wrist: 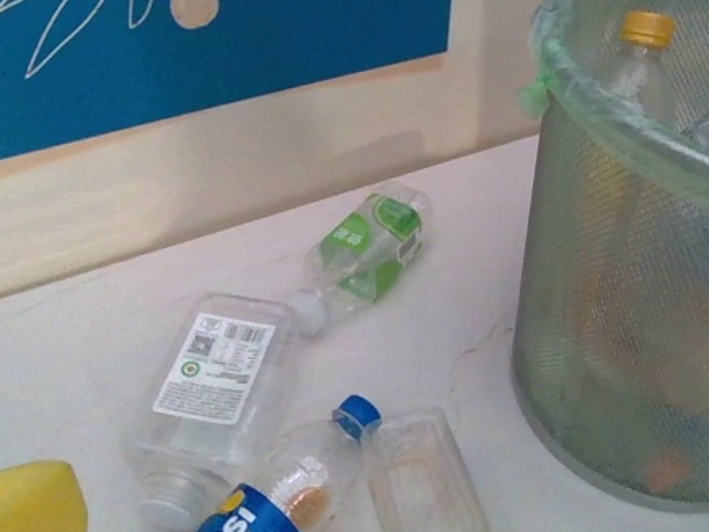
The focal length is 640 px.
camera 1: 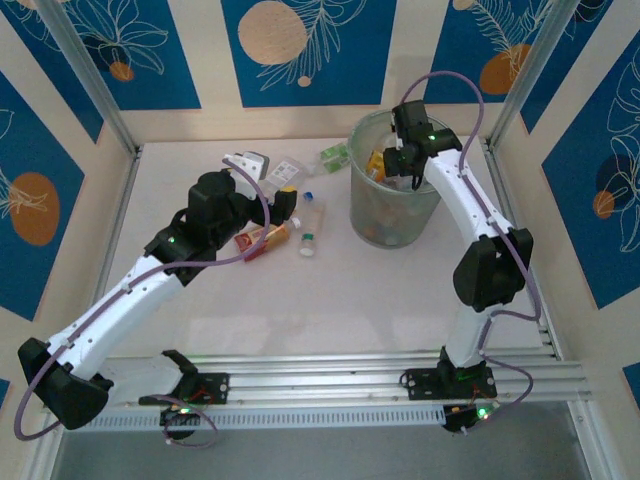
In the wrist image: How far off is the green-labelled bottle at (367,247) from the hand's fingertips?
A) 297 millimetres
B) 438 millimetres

B) 438 millimetres

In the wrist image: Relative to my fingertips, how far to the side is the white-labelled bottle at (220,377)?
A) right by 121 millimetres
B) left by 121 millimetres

B) left by 121 millimetres

